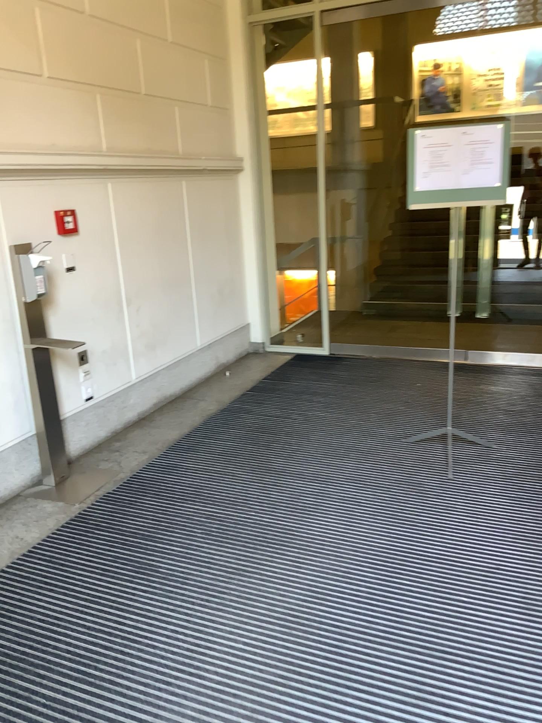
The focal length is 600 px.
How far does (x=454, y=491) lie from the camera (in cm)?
308

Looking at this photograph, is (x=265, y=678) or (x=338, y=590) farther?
(x=338, y=590)

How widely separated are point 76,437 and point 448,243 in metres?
2.49

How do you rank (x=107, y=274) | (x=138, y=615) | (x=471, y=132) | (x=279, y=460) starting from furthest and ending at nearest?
(x=107, y=274) > (x=279, y=460) > (x=471, y=132) > (x=138, y=615)

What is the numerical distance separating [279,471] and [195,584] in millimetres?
1049

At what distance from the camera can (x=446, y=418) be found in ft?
11.1

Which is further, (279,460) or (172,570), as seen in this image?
(279,460)

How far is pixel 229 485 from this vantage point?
3.28 m

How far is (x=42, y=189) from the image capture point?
3311 millimetres

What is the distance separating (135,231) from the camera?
13.4 feet

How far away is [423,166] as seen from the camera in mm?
3111

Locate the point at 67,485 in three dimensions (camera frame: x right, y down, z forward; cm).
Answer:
(-112, 74, 336)

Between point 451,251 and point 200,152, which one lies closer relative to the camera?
point 451,251

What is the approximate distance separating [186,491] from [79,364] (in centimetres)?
108

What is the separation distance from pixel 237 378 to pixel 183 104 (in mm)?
2158

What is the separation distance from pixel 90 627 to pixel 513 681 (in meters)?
1.49

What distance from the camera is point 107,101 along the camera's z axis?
12.3 feet

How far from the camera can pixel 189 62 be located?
182 inches

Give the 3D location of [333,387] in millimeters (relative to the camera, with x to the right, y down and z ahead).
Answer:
(492, 259, 4688)

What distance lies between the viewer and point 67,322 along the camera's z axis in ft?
11.8

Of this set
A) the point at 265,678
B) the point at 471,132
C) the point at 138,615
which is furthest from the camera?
the point at 471,132

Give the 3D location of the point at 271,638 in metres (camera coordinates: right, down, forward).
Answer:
(0.00, 1.02, 2.16)

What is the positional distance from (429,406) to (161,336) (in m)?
2.01
